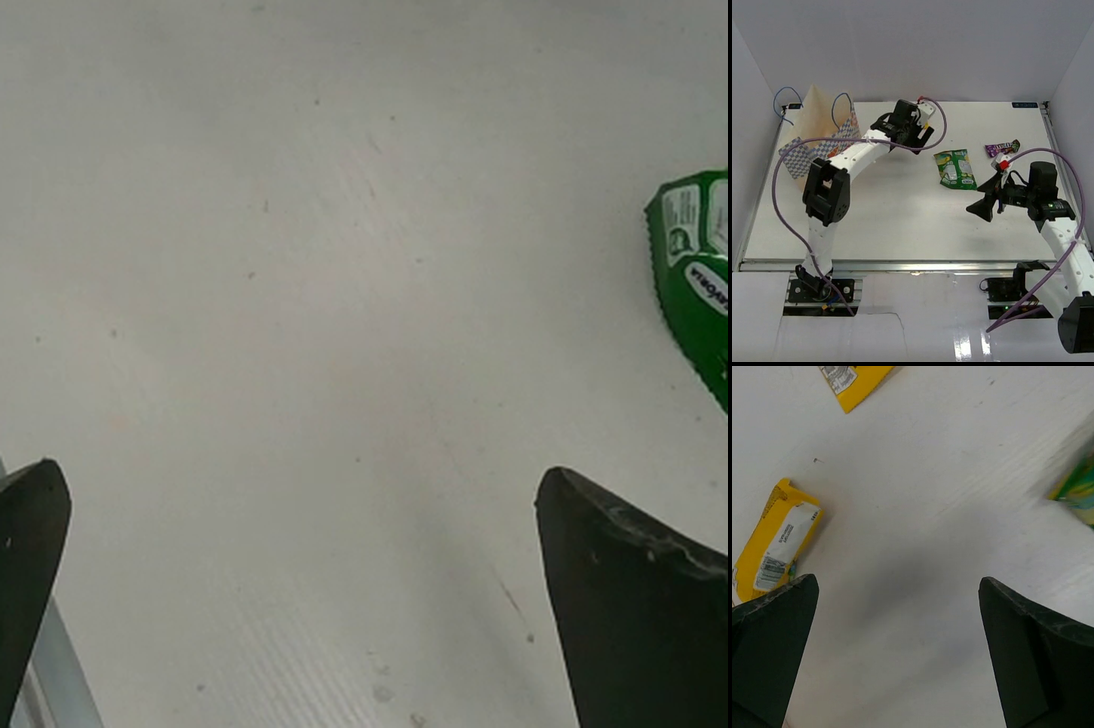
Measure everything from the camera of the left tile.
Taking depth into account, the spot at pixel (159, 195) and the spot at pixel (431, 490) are 19 cm apart.
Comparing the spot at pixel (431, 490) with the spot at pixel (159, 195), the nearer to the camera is the spot at pixel (431, 490).
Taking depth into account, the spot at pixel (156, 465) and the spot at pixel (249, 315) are 7 cm apart.
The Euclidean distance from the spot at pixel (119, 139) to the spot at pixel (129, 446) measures 16 cm.
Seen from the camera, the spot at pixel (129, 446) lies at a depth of 34 cm.
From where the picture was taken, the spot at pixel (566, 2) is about 37 cm away.
